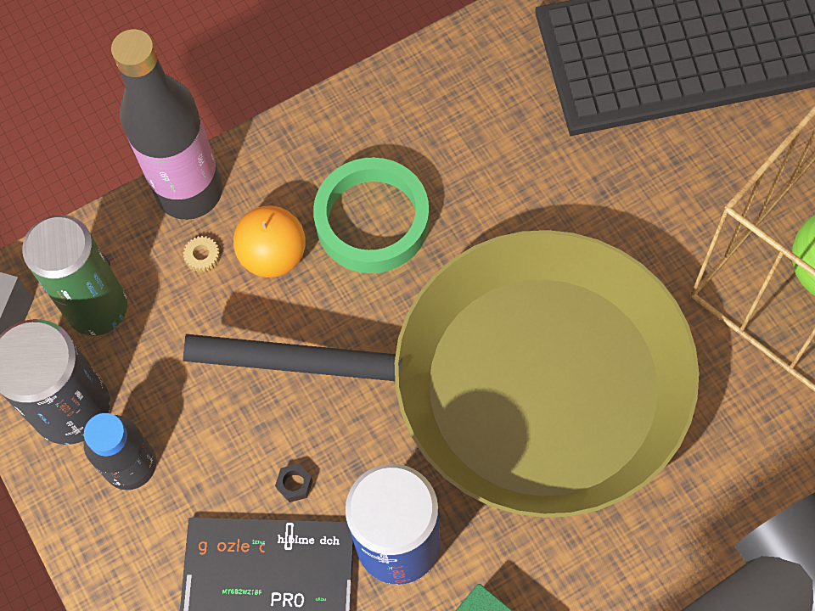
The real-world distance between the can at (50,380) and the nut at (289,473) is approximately 206 mm.
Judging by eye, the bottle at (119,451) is 1080 mm from the camera.
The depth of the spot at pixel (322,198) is 1211 mm.
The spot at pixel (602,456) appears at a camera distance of 1140 mm.
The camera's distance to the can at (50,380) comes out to 1055 mm.
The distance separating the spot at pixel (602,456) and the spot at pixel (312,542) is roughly 240 mm.
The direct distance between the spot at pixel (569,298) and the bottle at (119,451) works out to 389 mm.
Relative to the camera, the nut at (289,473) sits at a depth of 1140 mm.
